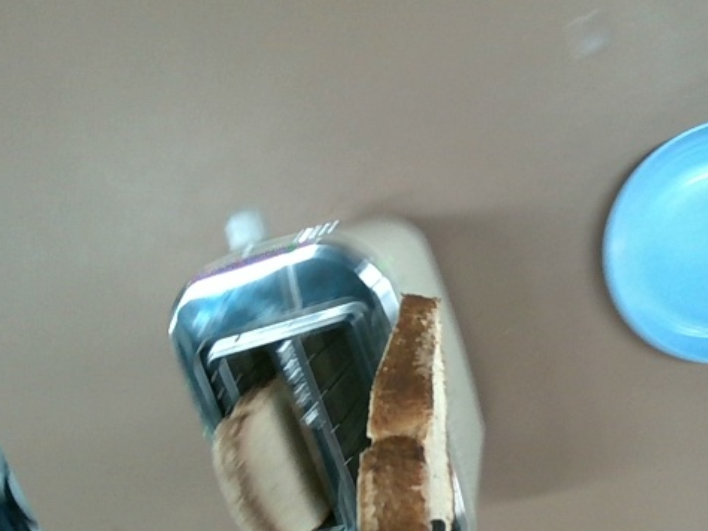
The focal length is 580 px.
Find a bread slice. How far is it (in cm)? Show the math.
Position in the image: (266, 473)
Edge pixels: (219, 486), (309, 455)
Size in pixels = √((309 − 219)² + (486 − 455)²) = 95 px
True size ≈ 6.1 cm
Depth = focal length × true size ÷ size in pixels = 580 × 6.1 ÷ 95 = 37.2 cm
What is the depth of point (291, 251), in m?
0.340
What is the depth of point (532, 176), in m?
0.486
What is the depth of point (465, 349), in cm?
53.1
